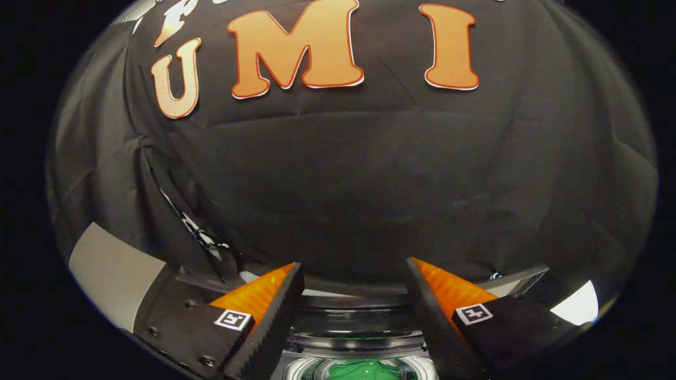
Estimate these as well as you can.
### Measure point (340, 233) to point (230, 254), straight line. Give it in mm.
Approx. 688 mm.

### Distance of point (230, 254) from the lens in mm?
Approx. 1005 mm.

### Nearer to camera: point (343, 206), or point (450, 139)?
Point (450, 139).

